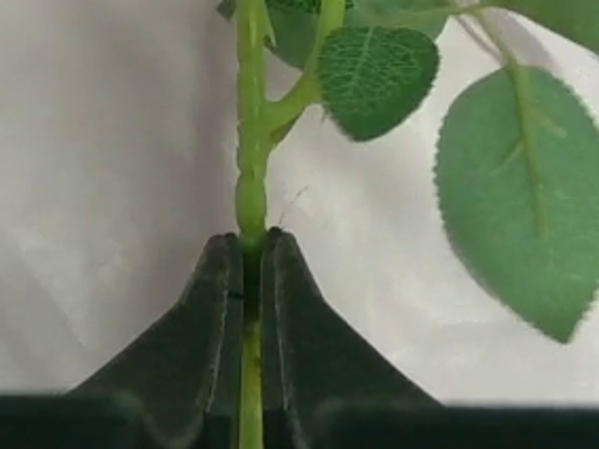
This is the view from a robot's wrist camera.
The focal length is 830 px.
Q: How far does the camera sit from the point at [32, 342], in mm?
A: 163 mm
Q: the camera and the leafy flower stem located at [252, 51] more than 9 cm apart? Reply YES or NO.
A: YES
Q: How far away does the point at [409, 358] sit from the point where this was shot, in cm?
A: 17.4 cm
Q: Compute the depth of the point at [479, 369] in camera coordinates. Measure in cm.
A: 17.6 cm
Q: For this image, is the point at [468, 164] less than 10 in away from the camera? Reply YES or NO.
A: YES
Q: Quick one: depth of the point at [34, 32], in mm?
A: 151 mm
